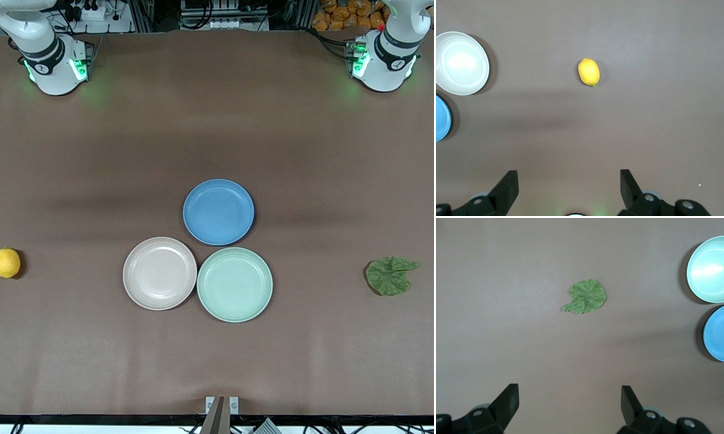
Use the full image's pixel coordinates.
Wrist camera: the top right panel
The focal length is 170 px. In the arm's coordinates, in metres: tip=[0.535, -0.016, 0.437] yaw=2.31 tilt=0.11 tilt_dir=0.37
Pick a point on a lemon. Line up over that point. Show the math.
Lemon: pixel (588, 72)
Going straight down, the gripper lands at: (581, 98)
Gap right in the image ≈ 0.024 m
Gap up in the image ≈ 0.087 m
Image right, in the arm's axes = (cos(yaw), sin(yaw)) = (cos(2.31), sin(2.31)) = (-0.674, 0.739)
Image up, in the arm's axes = (-sin(yaw), cos(yaw)) = (-0.739, -0.674)
Move = gap right × image right + gap up × image up = 0.024 × (-0.674, 0.739) + 0.087 × (-0.739, -0.674) = (-0.080, -0.041) m
Goal = tip + move = (0.535, -0.016) + (-0.080, -0.041) = (0.455, -0.057) m
Length of the move = √((-0.080)² + (-0.041)²) = 0.090 m
Lined up before moving (within 0.02 m)? 0.090 ≥ 0.02, so no
